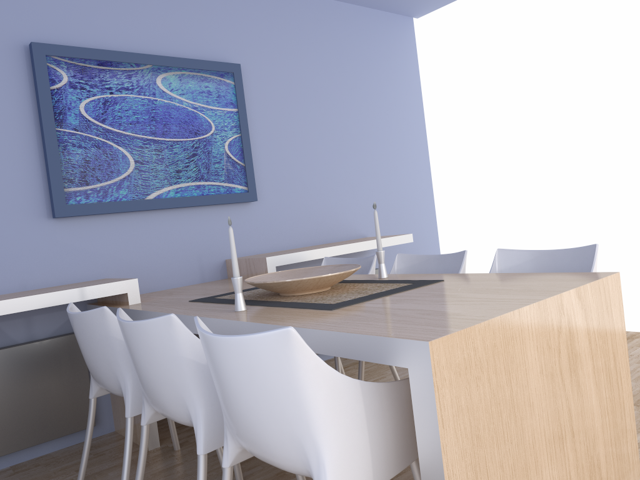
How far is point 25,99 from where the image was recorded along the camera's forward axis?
286cm

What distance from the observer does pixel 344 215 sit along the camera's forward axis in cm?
424

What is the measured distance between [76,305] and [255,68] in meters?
1.93

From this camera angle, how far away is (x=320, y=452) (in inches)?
47.8

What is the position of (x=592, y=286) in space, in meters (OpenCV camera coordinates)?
(0.84, 0.14, 1.71)

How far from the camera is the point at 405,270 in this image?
2.88m

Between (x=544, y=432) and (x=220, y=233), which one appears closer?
(x=544, y=432)

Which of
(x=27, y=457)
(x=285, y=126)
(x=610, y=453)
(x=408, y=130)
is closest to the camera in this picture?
(x=610, y=453)

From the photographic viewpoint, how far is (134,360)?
1788 millimetres

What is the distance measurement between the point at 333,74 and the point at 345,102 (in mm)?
236

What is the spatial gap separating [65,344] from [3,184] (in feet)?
2.84

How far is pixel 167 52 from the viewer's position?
3.38 meters

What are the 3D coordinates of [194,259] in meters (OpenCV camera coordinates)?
(-0.78, 0.12, 3.41)

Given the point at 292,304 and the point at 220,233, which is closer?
the point at 292,304

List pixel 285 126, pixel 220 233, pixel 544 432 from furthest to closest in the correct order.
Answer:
1. pixel 285 126
2. pixel 220 233
3. pixel 544 432

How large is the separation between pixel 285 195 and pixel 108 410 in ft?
5.80

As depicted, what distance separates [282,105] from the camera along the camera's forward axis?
392 centimetres

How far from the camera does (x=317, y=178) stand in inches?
161

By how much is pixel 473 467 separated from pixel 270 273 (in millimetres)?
1425

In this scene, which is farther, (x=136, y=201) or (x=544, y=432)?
(x=136, y=201)

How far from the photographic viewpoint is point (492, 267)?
242 cm

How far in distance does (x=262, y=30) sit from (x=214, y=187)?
3.97 ft

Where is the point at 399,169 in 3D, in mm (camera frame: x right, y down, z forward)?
(672, -598, 4672)
